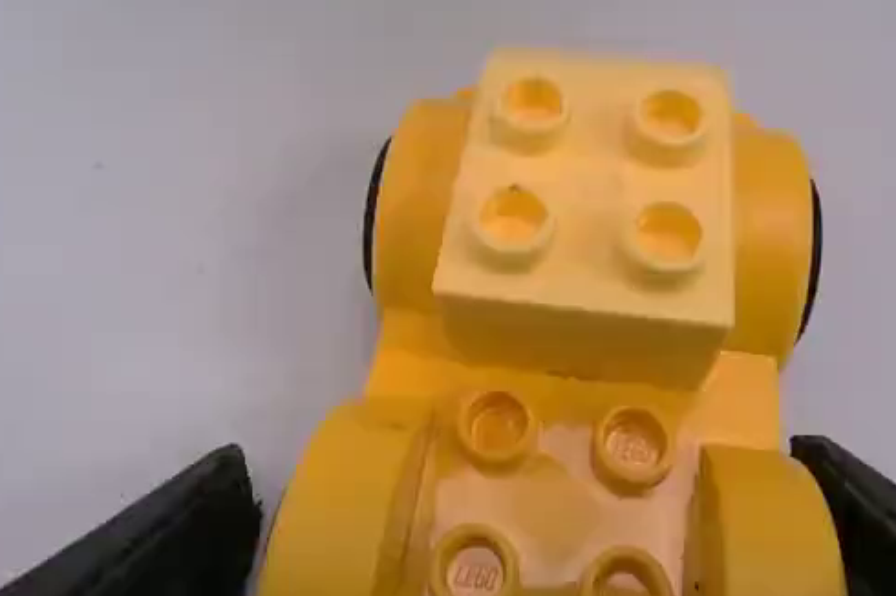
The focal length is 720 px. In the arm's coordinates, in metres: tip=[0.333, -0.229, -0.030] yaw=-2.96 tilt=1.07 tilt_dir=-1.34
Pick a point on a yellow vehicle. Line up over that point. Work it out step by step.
Yellow vehicle: at (582, 328)
Where the gripper would land: (520, 481)
Error right in the picture ≈ 0.009 m
Error up in the picture ≈ 0.009 m
Picture right, in the arm's axes = (cos(yaw), sin(yaw)) = (cos(-2.96), sin(-2.96)) = (-0.984, -0.181)
Picture up, in the arm's axes = (-sin(yaw), cos(yaw)) = (0.181, -0.984)
Move = error right × picture right + error up × picture up = 0.009 × (-0.984, -0.181) + 0.009 × (0.181, -0.984) = (-0.007, -0.010) m
Target = tip + move = (0.333, -0.229) + (-0.007, -0.010) = (0.326, -0.239) m
Distance to move = √((-0.007)² + (-0.010)²) = 0.012 m
Lined up to begin with (within 0.02 m)? 0.012 < 0.02, so yes
